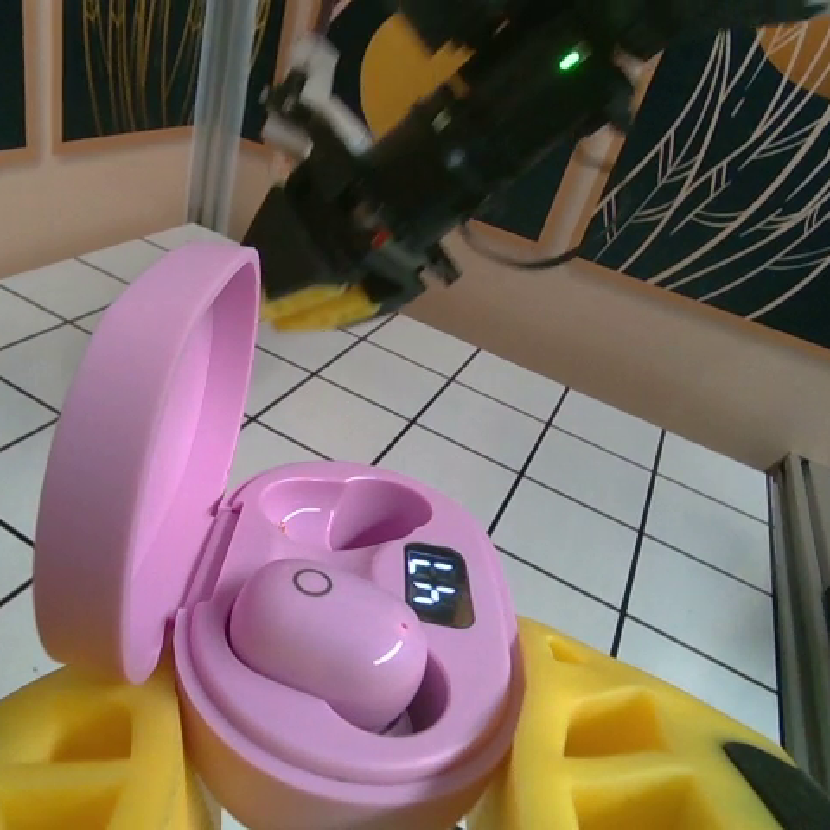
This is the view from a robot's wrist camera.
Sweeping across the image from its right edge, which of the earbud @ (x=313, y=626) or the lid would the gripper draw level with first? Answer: the earbud
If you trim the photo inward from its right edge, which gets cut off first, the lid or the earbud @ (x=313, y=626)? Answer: the earbud
